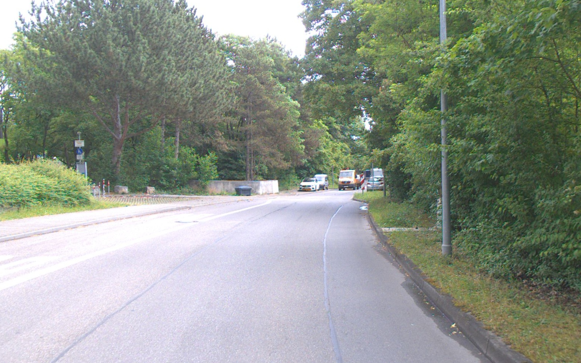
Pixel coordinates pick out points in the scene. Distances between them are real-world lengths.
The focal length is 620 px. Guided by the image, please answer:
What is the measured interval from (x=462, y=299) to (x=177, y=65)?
3376 centimetres

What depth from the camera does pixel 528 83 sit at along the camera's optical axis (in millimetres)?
6978

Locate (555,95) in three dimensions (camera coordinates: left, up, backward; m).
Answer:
(-3.26, 1.01, -7.61)

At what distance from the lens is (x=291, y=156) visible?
214 ft

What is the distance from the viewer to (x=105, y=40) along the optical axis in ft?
114

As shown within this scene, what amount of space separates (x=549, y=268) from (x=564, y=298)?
85 centimetres

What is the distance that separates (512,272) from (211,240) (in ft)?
26.2

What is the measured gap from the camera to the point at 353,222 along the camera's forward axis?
20.5m

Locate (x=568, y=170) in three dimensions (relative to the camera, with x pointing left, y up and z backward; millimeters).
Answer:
(-3277, 125, -7297)

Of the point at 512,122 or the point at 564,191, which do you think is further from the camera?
the point at 512,122

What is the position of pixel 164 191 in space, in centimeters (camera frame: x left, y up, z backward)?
(881, -66, -4305)

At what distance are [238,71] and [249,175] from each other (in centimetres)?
880

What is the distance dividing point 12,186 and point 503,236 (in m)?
18.0

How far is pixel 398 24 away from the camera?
1121 centimetres

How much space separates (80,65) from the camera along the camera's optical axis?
3464 centimetres

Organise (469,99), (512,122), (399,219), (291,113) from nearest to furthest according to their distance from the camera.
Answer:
(512,122)
(469,99)
(399,219)
(291,113)

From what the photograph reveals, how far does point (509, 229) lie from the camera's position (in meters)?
8.33

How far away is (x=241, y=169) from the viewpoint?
5787 cm

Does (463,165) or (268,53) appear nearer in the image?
(463,165)

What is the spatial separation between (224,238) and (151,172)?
2914 cm

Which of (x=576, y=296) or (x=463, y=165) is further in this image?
(x=463, y=165)

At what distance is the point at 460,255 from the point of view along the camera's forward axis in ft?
33.0

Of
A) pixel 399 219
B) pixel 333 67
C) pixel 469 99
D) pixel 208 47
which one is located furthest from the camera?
pixel 208 47
